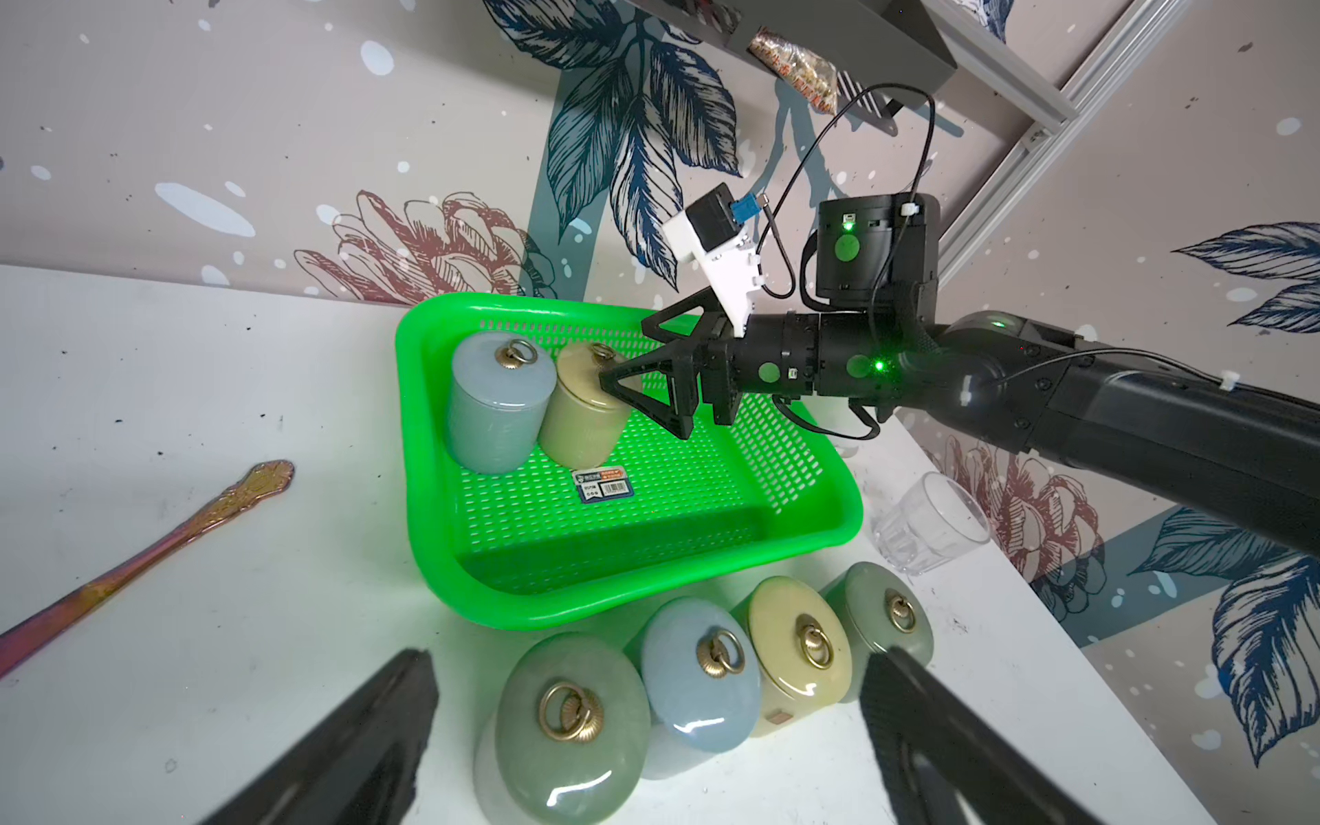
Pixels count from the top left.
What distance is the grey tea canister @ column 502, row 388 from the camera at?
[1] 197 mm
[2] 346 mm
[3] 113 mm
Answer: 2
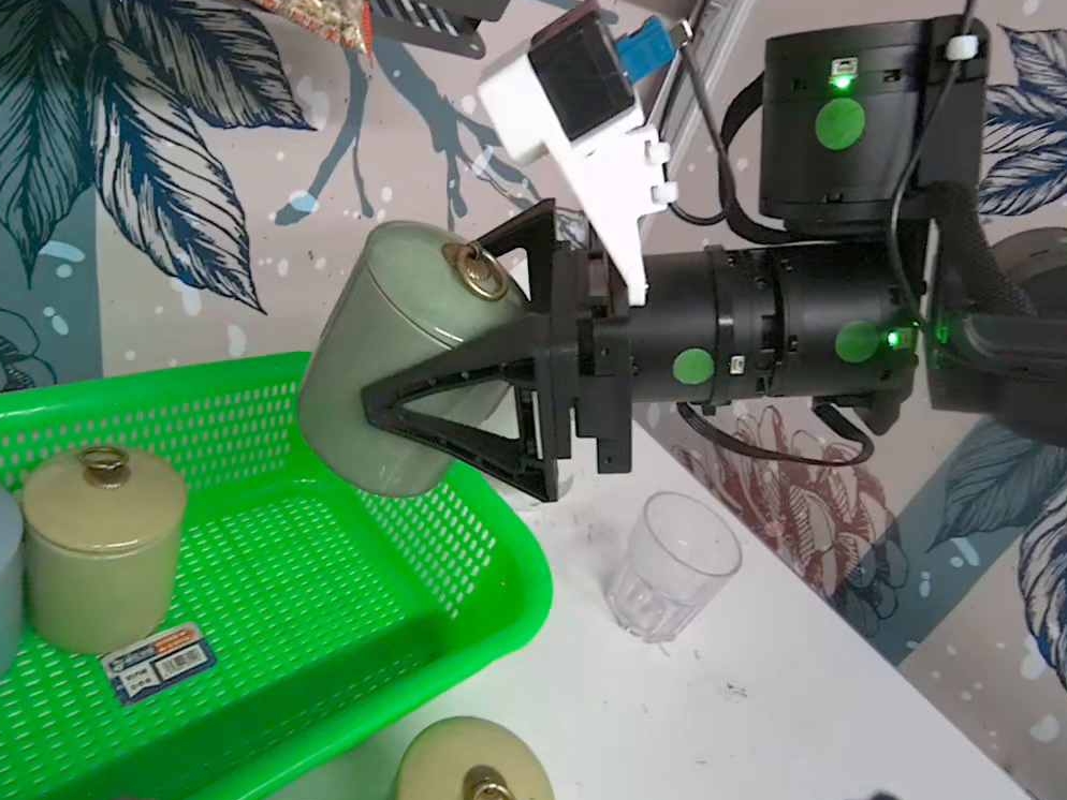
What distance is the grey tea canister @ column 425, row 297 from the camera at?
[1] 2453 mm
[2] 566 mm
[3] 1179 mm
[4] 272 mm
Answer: 4
